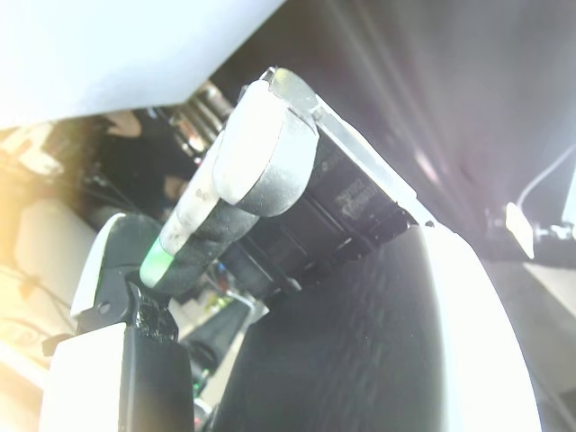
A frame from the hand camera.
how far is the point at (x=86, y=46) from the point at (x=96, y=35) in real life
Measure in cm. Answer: Estimated: 1.4 centimeters.
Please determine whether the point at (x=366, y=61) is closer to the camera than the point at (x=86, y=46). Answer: nope
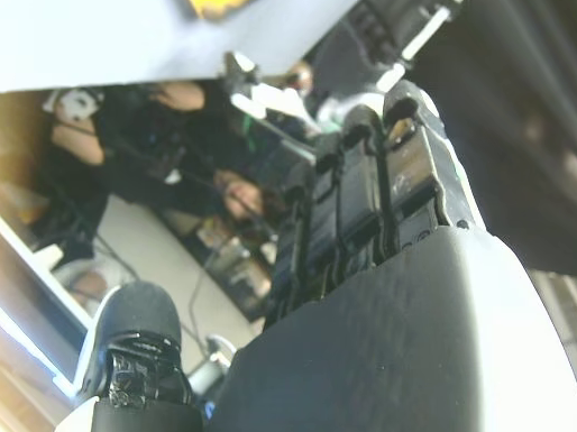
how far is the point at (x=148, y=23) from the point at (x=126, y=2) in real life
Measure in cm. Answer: Estimated: 3.3 centimeters.
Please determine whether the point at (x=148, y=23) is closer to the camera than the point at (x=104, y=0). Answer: nope
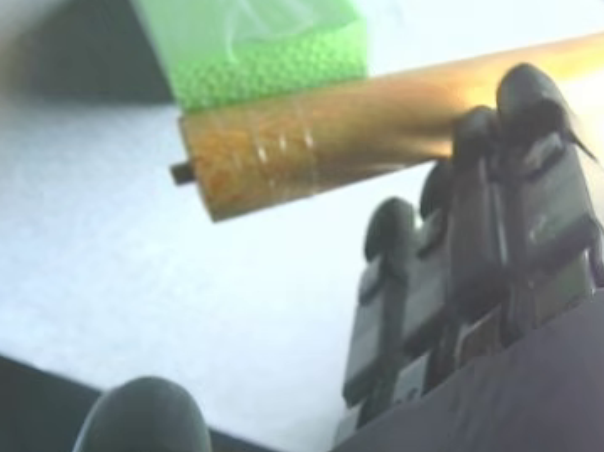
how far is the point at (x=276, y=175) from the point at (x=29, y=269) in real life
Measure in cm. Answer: Estimated: 17.2 centimeters.
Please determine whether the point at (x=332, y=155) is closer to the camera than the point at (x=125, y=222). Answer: yep
